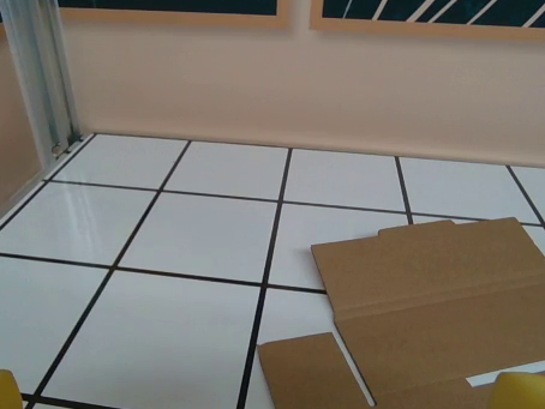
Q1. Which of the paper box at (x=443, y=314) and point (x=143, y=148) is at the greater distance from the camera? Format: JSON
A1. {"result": "point (x=143, y=148)"}

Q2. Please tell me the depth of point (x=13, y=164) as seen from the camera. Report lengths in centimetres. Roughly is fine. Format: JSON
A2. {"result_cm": 44}

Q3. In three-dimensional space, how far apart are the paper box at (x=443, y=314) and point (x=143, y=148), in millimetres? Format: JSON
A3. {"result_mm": 309}

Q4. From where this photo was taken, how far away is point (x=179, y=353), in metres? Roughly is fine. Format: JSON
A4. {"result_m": 0.25}

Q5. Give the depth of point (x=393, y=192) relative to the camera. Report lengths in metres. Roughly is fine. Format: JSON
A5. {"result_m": 0.40}

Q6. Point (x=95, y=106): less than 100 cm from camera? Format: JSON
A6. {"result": true}

